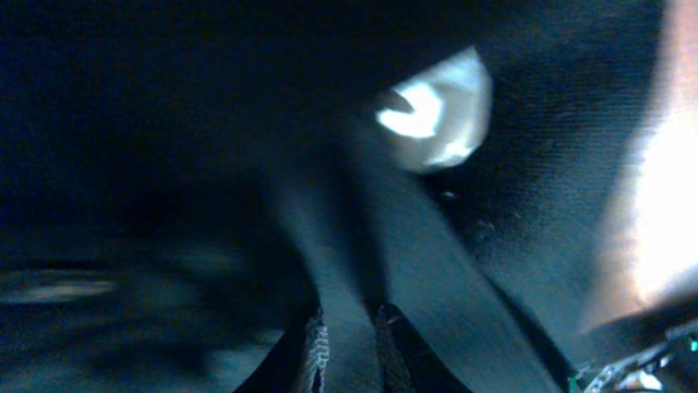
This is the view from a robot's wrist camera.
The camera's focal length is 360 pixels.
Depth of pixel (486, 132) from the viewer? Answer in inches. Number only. 5.6
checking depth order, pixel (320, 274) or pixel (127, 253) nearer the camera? pixel (127, 253)
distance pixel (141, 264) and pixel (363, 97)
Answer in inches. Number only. 3.6
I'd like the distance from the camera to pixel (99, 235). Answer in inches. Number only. 4.2
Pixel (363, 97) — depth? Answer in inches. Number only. 4.6
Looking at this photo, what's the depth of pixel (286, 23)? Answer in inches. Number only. 3.8
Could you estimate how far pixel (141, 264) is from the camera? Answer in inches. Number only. 4.5
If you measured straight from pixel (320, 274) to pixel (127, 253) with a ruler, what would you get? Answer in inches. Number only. 2.5
